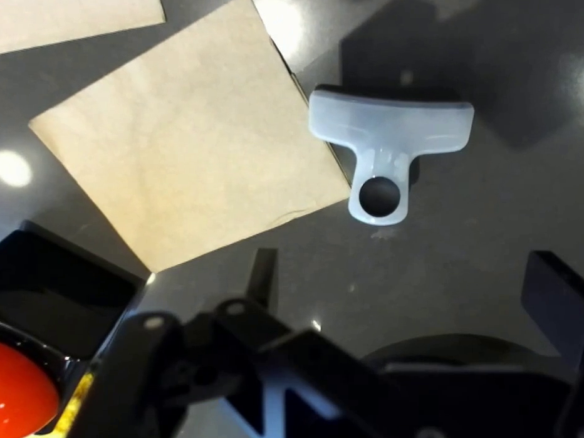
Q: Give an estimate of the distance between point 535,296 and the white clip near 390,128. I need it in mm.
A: 121 millimeters
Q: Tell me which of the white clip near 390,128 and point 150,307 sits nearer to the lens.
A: The white clip near 390,128 is the nearer one.
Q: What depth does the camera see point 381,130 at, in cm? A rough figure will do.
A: Maybe 24 centimeters.
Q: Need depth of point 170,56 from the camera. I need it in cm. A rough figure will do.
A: The depth is 27 centimeters.
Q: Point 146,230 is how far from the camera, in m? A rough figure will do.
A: Close to 0.33 meters.
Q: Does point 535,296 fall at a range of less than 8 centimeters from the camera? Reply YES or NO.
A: NO
